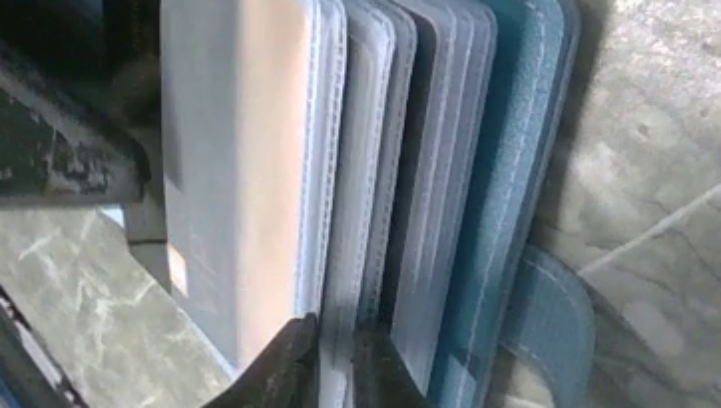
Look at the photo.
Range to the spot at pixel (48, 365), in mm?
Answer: 342mm
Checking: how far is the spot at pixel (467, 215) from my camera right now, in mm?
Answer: 140mm
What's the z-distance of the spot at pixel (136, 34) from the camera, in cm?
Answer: 17.4cm
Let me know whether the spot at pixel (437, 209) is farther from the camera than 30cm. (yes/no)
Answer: no
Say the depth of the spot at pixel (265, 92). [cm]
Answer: 13.8cm
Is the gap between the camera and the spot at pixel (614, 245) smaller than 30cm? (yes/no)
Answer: yes
